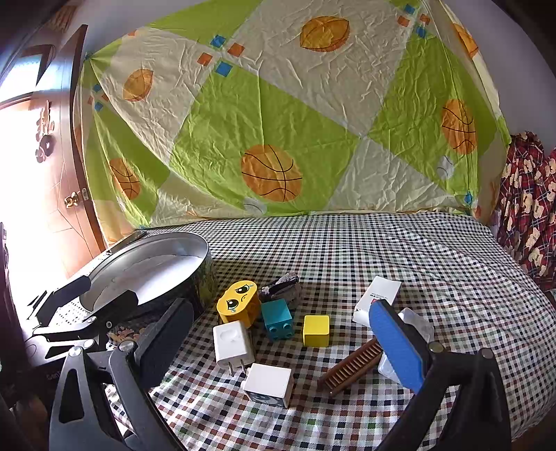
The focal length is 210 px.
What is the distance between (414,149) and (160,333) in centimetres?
59.2

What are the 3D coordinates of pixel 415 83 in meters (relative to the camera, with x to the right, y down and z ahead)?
(0.339, -0.394, 0.347)

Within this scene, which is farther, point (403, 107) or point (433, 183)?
point (433, 183)

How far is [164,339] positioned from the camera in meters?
0.075

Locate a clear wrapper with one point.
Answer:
(417,324)

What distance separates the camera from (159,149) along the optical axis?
0.522m

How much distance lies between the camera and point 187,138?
49.5cm

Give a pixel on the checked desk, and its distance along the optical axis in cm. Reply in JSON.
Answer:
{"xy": [400, 250], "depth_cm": 36.9}

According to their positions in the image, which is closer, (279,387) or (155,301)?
(279,387)

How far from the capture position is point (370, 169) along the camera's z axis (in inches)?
18.88

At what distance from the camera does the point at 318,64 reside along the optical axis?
375 millimetres

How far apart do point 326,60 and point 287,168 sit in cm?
30.3

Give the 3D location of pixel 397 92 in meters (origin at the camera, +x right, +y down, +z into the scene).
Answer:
(0.286, -0.359, 0.373)

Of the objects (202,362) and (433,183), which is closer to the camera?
(202,362)

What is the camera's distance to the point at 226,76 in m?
0.411

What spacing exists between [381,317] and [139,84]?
777 millimetres

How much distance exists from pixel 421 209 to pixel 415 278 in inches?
12.02

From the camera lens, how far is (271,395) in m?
0.143

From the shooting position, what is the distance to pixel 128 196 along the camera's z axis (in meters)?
0.587
